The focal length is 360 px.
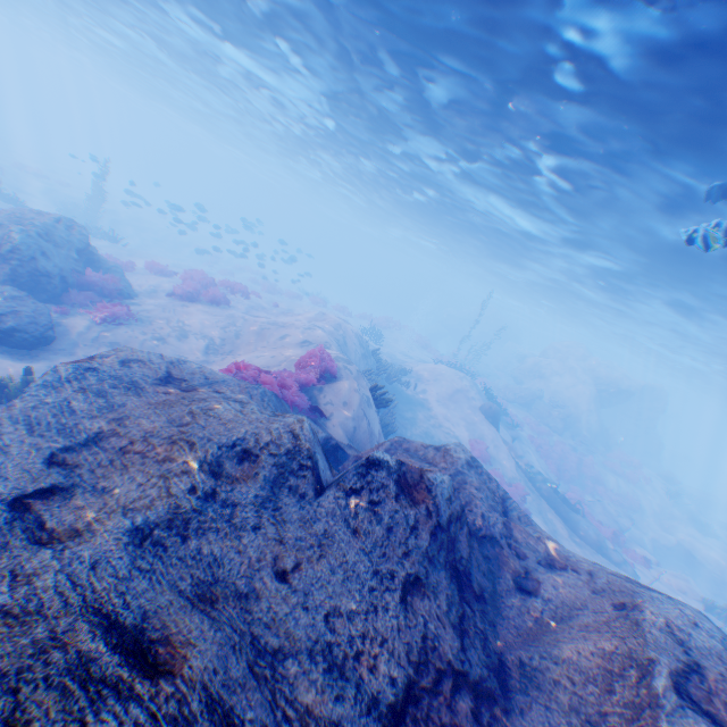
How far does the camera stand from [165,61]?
2742 cm

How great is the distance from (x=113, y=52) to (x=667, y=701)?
169 feet

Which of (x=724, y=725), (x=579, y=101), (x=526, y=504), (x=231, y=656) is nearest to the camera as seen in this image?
(x=231, y=656)

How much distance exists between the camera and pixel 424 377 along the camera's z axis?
23.3 m

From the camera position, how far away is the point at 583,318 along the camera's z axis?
4116 cm

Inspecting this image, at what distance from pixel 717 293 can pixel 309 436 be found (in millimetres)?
21285

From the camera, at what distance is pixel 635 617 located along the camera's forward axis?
184 inches

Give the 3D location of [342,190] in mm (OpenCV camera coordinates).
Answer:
(-2388, -19688, 41312)

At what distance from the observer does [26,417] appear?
14.2 feet

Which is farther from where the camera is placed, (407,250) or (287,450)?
(407,250)

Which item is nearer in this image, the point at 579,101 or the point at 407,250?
the point at 579,101

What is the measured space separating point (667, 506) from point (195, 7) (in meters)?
43.7

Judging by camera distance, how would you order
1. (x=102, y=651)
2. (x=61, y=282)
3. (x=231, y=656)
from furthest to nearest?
(x=61, y=282) > (x=231, y=656) > (x=102, y=651)

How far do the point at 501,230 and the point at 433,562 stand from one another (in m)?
24.6

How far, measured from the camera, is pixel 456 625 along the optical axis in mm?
4285

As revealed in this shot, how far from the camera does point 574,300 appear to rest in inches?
1351

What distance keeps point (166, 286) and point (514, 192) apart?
57.4ft

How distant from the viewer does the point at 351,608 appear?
371 centimetres

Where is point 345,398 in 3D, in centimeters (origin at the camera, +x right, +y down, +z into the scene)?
(-48, 94, 989)

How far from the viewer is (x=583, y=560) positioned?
6141 mm

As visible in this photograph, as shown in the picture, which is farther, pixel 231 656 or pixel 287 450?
pixel 287 450

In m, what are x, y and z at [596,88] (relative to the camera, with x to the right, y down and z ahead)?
(5.79, -6.83, 9.02)

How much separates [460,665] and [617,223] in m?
17.4
